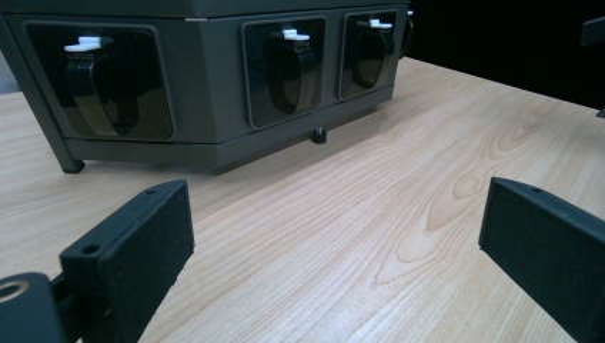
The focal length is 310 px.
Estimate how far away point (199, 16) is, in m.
0.17
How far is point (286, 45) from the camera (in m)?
0.20
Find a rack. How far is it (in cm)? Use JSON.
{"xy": [214, 79], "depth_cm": 18.5}
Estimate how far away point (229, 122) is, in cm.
20.6
